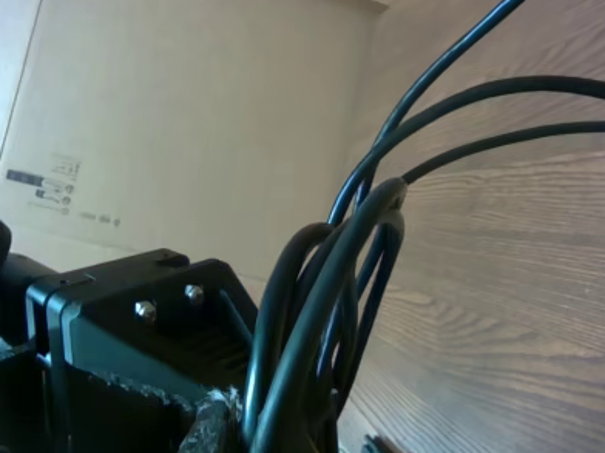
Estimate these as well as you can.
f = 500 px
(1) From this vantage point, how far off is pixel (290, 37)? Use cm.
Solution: 105.0 centimetres
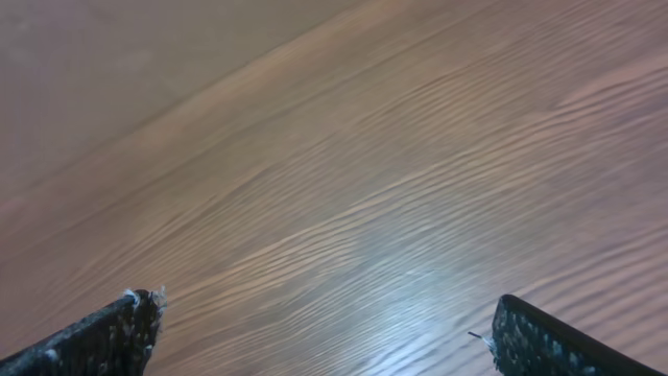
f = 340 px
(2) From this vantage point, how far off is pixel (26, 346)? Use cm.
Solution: 47.6 centimetres
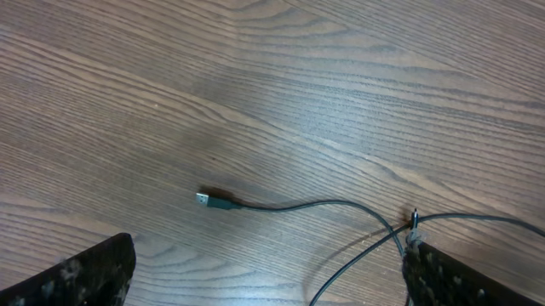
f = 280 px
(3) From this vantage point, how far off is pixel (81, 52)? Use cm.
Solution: 28.4 centimetres
